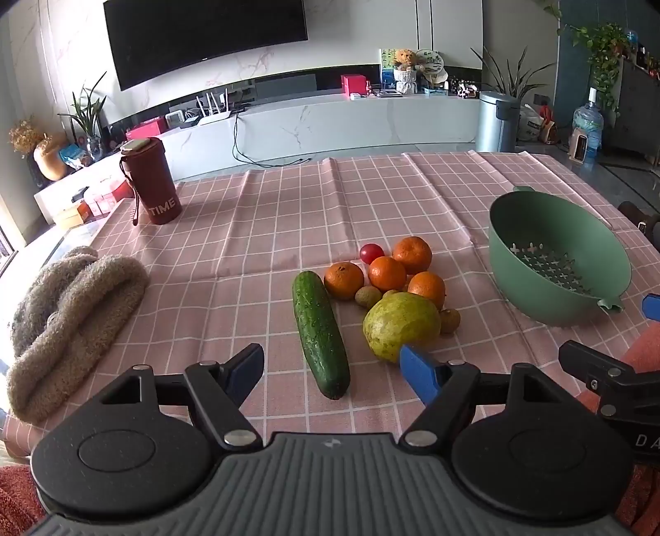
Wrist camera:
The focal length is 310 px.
For a grab at the centre of this view, which way would the grab be too far relative to the fuzzy beige hat at (78, 302), left or right? right
If you covered the right half of this photo with your hand, would most of the fuzzy beige hat at (78, 302) still be visible? yes
